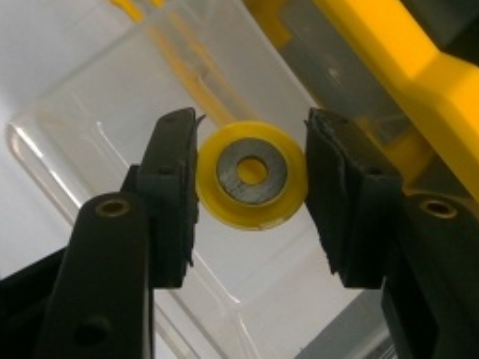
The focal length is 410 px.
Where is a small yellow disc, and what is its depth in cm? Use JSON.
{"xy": [250, 179], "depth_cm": 8.8}
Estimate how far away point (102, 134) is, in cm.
39.8
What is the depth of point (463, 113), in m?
0.108
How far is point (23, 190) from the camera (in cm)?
38.7
